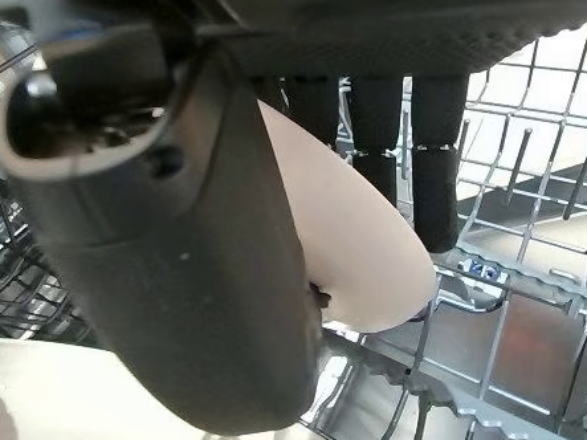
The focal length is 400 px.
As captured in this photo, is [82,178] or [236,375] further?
[236,375]

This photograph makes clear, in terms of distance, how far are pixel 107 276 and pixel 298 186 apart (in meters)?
0.041

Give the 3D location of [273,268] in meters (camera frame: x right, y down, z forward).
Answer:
(-0.003, 0.008, 0.068)

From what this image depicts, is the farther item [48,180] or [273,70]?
[273,70]

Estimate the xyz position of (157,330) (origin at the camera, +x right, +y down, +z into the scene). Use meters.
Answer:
(-0.021, 0.018, 0.067)

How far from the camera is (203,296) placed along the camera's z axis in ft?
0.206

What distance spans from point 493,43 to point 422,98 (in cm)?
5.4

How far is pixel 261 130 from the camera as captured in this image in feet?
0.208

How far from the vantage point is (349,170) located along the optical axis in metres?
0.088

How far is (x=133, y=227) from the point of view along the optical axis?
54 millimetres

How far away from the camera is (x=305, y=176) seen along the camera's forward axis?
0.281 feet

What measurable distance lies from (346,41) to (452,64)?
2.5cm

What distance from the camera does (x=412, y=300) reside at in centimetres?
11.5

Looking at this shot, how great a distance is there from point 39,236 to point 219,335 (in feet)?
0.097

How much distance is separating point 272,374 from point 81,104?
0.056 metres

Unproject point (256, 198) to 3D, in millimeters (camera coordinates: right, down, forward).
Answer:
(-6, -3, 62)

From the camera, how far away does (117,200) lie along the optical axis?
5.1 centimetres

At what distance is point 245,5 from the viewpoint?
0.166ft

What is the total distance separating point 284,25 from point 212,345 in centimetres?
5.1

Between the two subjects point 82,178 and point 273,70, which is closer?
point 82,178

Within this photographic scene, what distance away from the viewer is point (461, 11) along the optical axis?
50 millimetres
